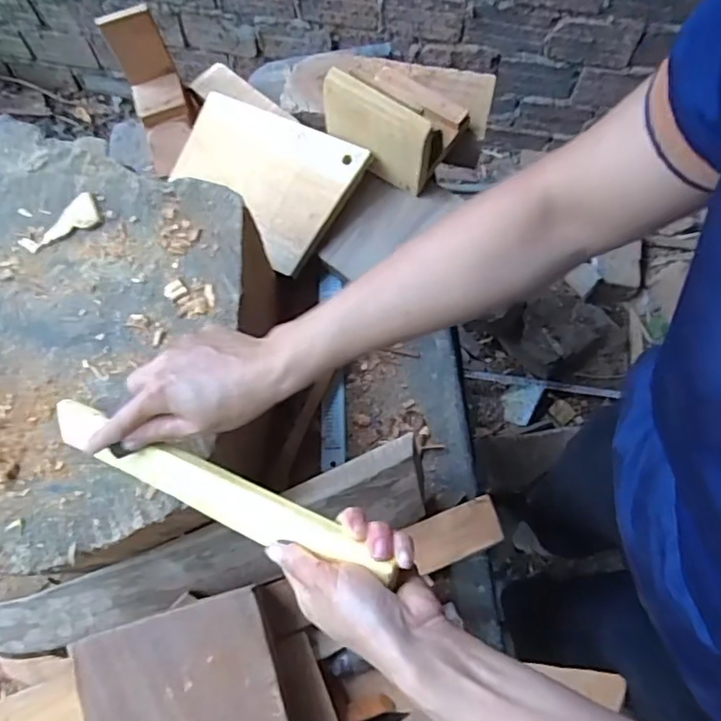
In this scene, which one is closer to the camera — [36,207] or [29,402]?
[29,402]

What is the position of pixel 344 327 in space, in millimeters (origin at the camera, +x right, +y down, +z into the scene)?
(-11, -22, 389)

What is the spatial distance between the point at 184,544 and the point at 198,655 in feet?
0.35

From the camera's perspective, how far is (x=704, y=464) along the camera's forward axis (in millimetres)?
247

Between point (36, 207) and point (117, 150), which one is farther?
point (117, 150)

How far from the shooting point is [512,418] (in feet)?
4.45

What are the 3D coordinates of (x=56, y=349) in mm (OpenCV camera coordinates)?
(-282, -10, 547)

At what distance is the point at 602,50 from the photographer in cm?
126.0

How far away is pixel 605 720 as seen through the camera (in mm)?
304

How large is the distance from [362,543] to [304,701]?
263 millimetres

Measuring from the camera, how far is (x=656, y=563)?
397 mm

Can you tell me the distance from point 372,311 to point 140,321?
272 mm

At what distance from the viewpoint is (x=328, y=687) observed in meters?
0.57

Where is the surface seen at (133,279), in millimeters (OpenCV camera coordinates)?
(-219, -78, 569)

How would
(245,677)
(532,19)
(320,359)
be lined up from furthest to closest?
1. (532,19)
2. (245,677)
3. (320,359)

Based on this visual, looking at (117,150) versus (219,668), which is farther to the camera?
(117,150)

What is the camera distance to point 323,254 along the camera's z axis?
750 mm

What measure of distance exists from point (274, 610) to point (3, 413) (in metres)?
0.31

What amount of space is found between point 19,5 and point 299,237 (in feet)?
3.94

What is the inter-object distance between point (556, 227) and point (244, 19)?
128.7 cm

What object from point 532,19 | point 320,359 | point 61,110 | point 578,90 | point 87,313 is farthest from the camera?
point 61,110

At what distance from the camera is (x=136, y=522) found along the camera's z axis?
0.49 metres

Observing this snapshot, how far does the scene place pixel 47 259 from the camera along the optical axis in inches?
22.74
